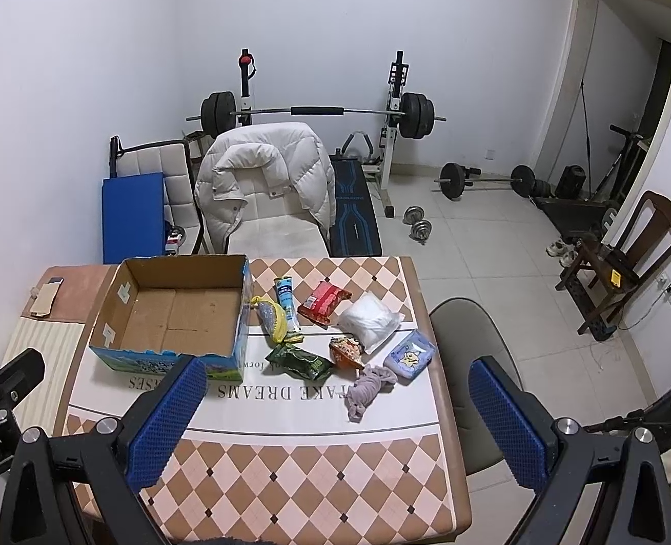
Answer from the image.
(1) depth check: pixel (207, 213) vs pixel (373, 67), which is farther
Solution: pixel (373, 67)
(2) depth check: pixel (567, 402) vs pixel (413, 227), which is farther
Solution: pixel (413, 227)
(3) depth check: pixel (255, 237) vs pixel (577, 293), which is farther
Solution: pixel (577, 293)
(4) How far is it from pixel (567, 402) over to pixel (577, 293) (m)? Just the number.
Solution: 0.83
(5) What's the distance from my viewpoint to pixel (573, 241) (m)? Just the number.
Solution: 1.96
(6) What is the true 3D distance from pixel (207, 213) to pixel (573, 241) (m)? Just the number.
Solution: 2.52
(7) Compute the norm of the vector from pixel (255, 237) to pixel (373, 67). Answer in m. Just the number.
Solution: 1.49
